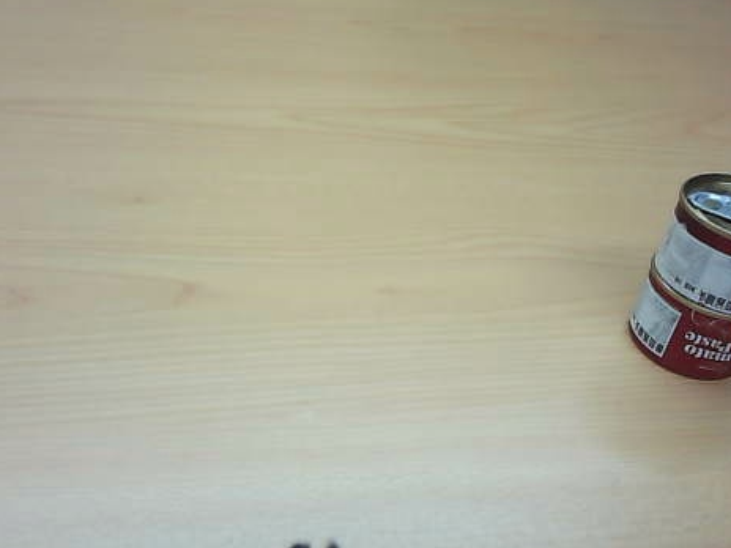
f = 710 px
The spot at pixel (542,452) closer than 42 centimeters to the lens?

yes

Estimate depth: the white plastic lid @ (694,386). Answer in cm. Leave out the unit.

white plastic lid not visible

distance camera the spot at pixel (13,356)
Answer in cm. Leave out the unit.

28.9

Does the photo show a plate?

no

